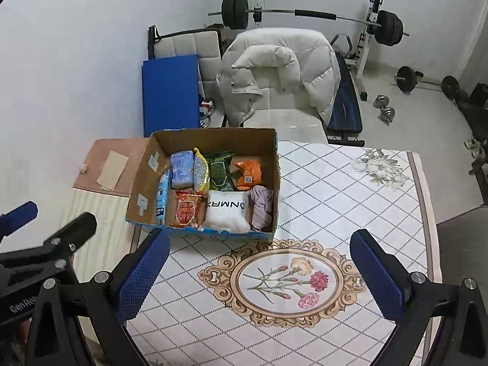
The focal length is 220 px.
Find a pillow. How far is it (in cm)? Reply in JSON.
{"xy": [226, 212], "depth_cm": 45.6}
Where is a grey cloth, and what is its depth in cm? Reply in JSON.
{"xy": [261, 196], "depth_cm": 48.8}
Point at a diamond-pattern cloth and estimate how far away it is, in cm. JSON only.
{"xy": [181, 329], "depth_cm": 37.3}
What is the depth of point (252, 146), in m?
0.57
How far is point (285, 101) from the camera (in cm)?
107.5
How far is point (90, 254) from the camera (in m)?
0.46
